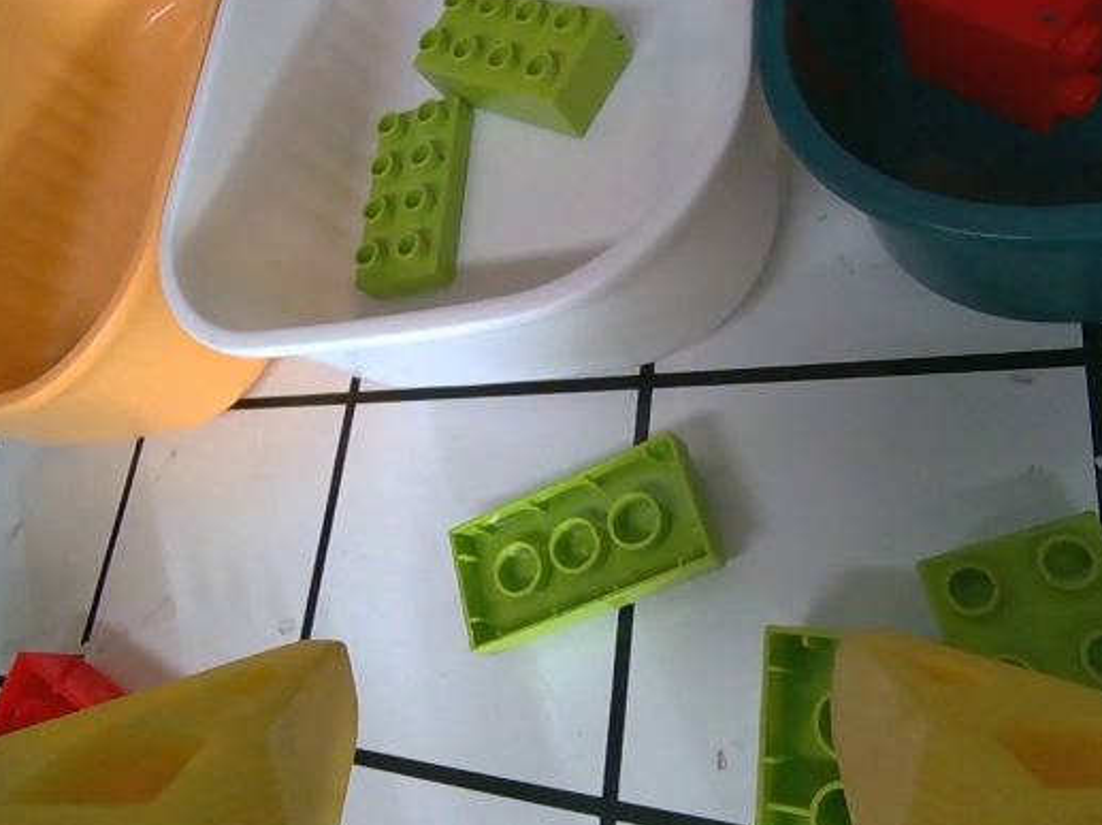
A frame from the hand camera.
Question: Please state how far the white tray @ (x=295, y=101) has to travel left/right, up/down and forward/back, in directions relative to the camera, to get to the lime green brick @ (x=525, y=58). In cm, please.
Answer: 7.4 centimeters right, 0.6 centimeters up, 1.9 centimeters back

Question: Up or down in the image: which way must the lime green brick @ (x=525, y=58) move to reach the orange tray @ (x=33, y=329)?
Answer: Down

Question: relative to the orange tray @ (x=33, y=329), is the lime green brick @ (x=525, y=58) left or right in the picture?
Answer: Right

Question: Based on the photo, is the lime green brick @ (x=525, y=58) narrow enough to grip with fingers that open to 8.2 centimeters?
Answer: Yes

